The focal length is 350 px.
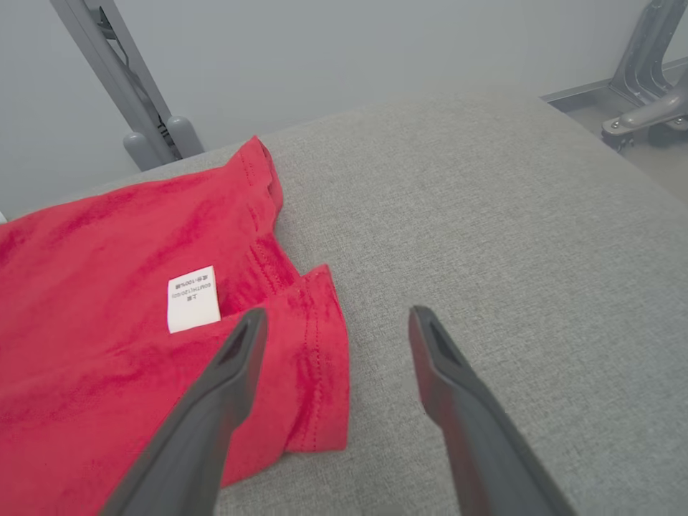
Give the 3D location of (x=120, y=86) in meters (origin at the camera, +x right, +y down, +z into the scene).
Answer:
(-0.334, -0.257, 0.533)

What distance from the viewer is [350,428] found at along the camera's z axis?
0.150m

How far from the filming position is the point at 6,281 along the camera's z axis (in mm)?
215

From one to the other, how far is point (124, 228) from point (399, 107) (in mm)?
246

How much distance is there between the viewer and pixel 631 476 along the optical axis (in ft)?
0.447

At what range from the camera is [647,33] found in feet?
2.475

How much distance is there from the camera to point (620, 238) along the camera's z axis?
0.214 m

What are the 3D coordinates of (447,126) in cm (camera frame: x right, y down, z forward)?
(8.3, -10.6, 29.8)

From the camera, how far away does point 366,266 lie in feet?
0.673

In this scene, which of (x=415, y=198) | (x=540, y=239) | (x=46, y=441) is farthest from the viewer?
(x=415, y=198)

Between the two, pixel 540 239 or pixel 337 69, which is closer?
pixel 540 239

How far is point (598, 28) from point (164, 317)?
3.097 ft

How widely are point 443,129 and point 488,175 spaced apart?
0.066 meters

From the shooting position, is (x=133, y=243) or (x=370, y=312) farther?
(x=133, y=243)

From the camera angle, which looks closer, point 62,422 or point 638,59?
point 62,422

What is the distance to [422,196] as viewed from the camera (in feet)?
0.792

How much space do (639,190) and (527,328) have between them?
14.8 cm

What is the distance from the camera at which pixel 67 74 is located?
1.616 ft

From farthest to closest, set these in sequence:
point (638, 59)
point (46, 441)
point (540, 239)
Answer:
point (638, 59), point (540, 239), point (46, 441)

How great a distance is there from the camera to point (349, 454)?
0.471ft

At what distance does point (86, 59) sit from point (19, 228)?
38.4 centimetres

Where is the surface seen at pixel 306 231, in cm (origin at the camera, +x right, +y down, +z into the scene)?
(-2.4, -1.6, 22.6)
